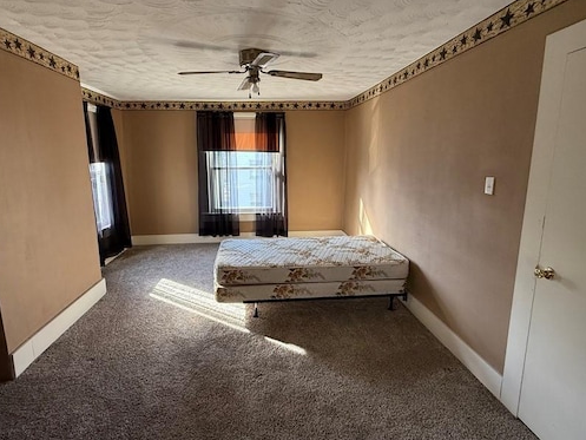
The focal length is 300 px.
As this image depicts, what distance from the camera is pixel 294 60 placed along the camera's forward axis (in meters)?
2.53

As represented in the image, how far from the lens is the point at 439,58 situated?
7.68ft

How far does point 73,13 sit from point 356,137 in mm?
3516

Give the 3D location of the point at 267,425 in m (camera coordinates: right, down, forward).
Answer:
(-0.15, 1.12, 1.71)

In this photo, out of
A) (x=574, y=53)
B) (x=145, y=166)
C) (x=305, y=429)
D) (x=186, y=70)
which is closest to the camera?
(x=574, y=53)

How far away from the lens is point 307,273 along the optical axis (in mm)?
2756

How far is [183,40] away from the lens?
200cm

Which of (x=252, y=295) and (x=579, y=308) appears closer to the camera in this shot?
(x=579, y=308)

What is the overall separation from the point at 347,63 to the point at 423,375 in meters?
2.50

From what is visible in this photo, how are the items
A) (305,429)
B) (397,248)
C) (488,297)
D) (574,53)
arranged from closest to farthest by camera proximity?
1. (574,53)
2. (305,429)
3. (488,297)
4. (397,248)

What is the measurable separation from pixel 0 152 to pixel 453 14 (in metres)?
2.92

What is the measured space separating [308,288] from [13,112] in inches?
102

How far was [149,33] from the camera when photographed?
1.87 metres

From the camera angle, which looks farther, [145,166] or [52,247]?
[145,166]

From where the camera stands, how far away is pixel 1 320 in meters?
1.83

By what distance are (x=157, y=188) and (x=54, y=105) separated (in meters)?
2.41

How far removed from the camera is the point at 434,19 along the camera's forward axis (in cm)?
184

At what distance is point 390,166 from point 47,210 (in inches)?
125

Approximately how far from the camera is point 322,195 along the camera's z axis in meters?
5.07

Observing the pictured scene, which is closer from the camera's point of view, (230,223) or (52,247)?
(52,247)

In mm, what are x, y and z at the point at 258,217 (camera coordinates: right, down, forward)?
(-583, -55, 4916)

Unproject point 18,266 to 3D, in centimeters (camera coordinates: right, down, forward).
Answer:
(-189, 31, 195)

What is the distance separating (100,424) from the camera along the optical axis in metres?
1.65
